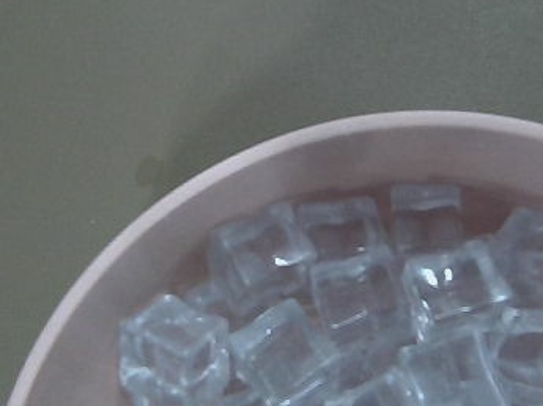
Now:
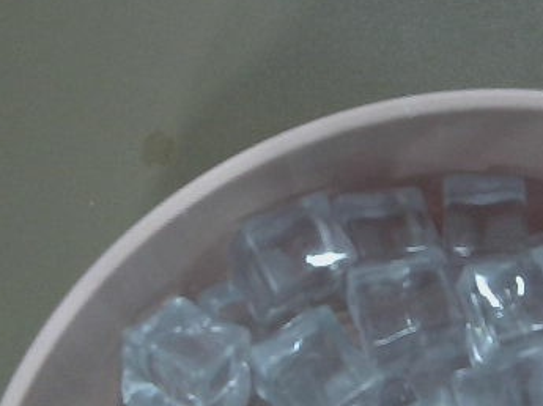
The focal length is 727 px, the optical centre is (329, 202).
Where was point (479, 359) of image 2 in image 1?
[421, 338]
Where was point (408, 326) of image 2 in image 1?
[361, 312]
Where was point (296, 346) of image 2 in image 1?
[268, 332]
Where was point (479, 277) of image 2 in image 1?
[418, 269]
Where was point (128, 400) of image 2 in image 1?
[125, 383]
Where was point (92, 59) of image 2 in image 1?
[91, 95]
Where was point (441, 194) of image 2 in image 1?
[389, 201]
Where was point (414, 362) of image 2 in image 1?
[368, 343]
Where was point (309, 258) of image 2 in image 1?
[277, 258]
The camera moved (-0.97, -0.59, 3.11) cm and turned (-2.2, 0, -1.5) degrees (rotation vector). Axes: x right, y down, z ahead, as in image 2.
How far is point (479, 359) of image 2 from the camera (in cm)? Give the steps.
Same point in image 1: (421, 338)
Lens distortion: small
Without the rotation = (421, 338) rotated by (2.2, 0, 1.5) degrees = (417, 312)
Disparity in x = 417 - 479 = -62 px
Pixels from centre = 417 - 329 = 88 px
Depth = (focal length * move right - pixels from centre * move ahead) / disparity = (727 * (-0.97) - 88 * 3.11) / (-62) = (-705.19 - 273.68) / (-62) = -978.87 / (-62) = 15.8 cm
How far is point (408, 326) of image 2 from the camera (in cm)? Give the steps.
Same point in image 1: (361, 312)
Lens distortion: small
Without the rotation = (361, 312) rotated by (2.2, 0, 1.5) degrees = (358, 284)
Disparity in x = 358 - 408 = -50 px
Pixels from centre = 358 - 329 = 29 px
Depth = (focal length * move right - pixels from centre * move ahead) / disparity = (727 * (-0.97) - 29 * 3.11) / (-50) = (-705.19 - 90.19) / (-50) = -795.38 / (-50) = 15.9 cm
